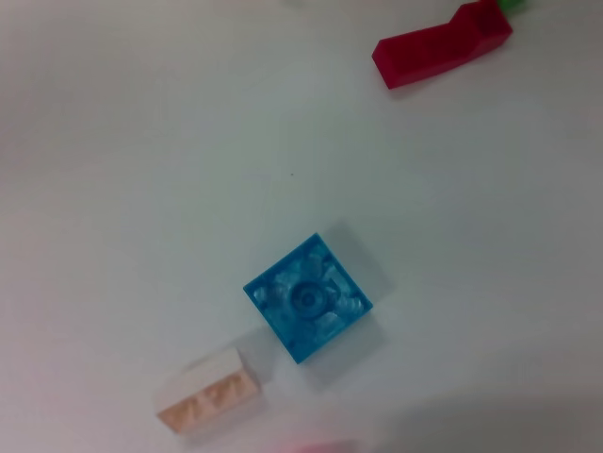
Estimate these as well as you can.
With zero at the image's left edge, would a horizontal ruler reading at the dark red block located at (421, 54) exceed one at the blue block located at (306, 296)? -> Yes.
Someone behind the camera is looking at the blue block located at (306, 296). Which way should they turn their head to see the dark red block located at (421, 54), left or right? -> Right.
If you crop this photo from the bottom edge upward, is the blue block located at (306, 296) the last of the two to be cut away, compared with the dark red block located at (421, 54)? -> No.
